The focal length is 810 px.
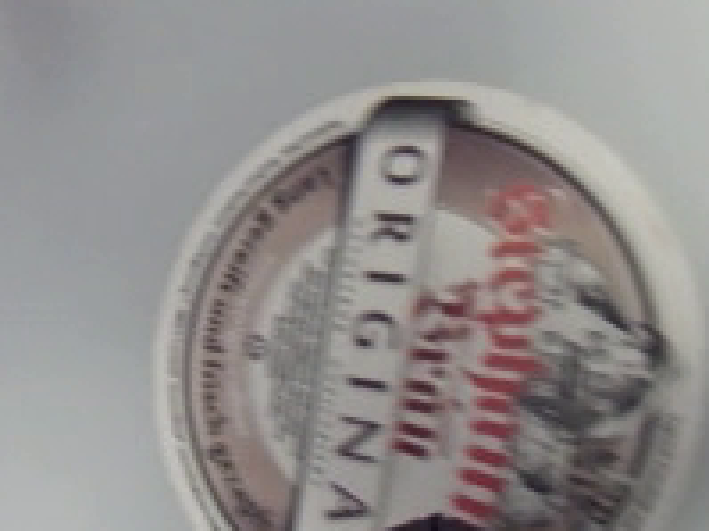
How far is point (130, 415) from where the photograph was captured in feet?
0.528

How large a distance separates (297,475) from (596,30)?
9.5 centimetres

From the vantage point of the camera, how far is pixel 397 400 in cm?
13.5

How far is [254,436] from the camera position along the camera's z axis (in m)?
0.146

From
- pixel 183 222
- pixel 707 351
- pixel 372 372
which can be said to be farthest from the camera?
pixel 183 222

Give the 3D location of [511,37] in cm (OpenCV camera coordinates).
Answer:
(2.7, -4.1, 14.0)

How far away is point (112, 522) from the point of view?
0.520 feet

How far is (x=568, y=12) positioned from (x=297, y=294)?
7.0cm

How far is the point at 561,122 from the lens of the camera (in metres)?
0.133

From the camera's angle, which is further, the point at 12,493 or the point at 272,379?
the point at 12,493

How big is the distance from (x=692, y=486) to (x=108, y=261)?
12.5 centimetres

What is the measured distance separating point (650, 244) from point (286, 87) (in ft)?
0.255

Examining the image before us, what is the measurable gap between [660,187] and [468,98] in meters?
0.038

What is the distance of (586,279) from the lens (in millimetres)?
125

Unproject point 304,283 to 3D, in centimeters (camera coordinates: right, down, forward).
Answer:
(-0.9, 0.3, 14.8)

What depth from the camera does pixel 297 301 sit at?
0.484 feet

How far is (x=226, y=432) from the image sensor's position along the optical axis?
0.149m

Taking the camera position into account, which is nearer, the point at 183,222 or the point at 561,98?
the point at 561,98

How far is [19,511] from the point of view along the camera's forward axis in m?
0.172

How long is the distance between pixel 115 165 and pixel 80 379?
48 millimetres

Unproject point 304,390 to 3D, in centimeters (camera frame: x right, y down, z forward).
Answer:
(-0.9, 2.2, 14.3)

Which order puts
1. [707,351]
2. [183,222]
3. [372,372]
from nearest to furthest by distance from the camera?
1. [707,351]
2. [372,372]
3. [183,222]

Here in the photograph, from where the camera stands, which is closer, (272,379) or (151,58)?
(272,379)
